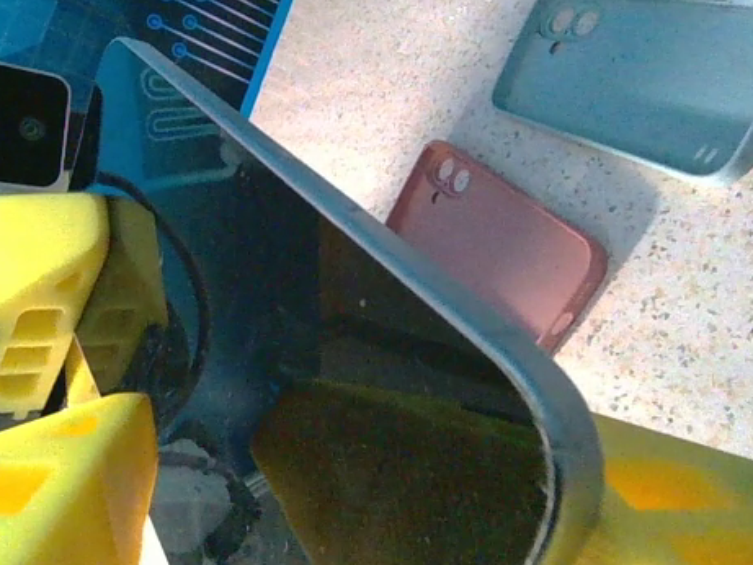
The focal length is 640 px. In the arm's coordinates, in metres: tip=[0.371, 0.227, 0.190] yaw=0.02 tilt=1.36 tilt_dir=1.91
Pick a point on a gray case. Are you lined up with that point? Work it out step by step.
Gray case: pixel (673, 77)
Where the gripper would land, going straight down: (317, 426)
Error right in the picture ≈ 0.023 m
Error up in the picture ≈ 0.180 m
Picture right, in the arm's axes = (cos(yaw), sin(yaw)) = (cos(0.02), sin(0.02)) = (1.000, 0.020)
Picture up, in the arm's axes = (-sin(yaw), cos(yaw)) = (-0.020, 1.000)
Move = error right * picture right + error up * picture up = 0.023 * (1.000, 0.020) + 0.180 * (-0.020, 1.000) = (0.019, 0.180) m
New position = tip + move = (0.371, 0.227) + (0.019, 0.180) = (0.390, 0.407) m
Length of the move = sqrt(0.019^2 + 0.180^2) = 0.181 m
Lined up (within 0.02 m)? 0.181 >= 0.02, so no
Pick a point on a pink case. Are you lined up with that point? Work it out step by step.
Pink case: pixel (502, 240)
Where the gripper would land, going straight down: (317, 426)
Error right in the picture ≈ -0.084 m (measured in the arm's xy plane; from this camera angle, the point appears right of the landing spot)
Error up in the picture ≈ 0.162 m
Picture right, in the arm's axes = (cos(yaw), sin(yaw)) = (cos(0.02), sin(0.02)) = (1.000, 0.020)
Picture up, in the arm's axes = (-sin(yaw), cos(yaw)) = (-0.020, 1.000)
Move = error right * picture right + error up * picture up = -0.084 * (1.000, 0.020) + 0.162 * (-0.020, 1.000) = (-0.087, 0.160) m
New position = tip + move = (0.371, 0.227) + (-0.087, 0.160) = (0.284, 0.387) m
Length of the move = sqrt((-0.087)^2 + 0.160^2) = 0.182 m
Lined up (within 0.02 m)? 0.182 >= 0.02, so no
